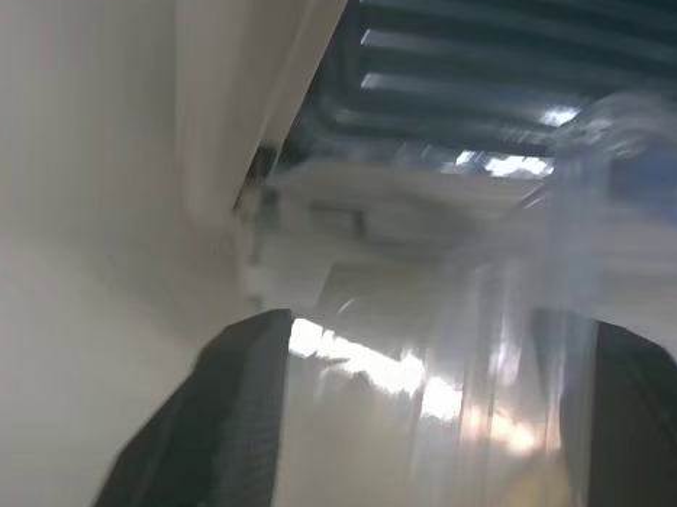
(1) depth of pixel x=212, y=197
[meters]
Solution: 0.164 meters
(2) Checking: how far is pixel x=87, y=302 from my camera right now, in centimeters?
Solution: 15.8 centimeters
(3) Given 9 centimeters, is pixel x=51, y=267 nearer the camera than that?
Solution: no
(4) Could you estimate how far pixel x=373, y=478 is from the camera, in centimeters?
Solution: 15.0 centimeters
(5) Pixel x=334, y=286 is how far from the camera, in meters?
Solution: 0.164 meters
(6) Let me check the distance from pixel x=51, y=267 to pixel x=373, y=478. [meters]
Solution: 0.104 meters
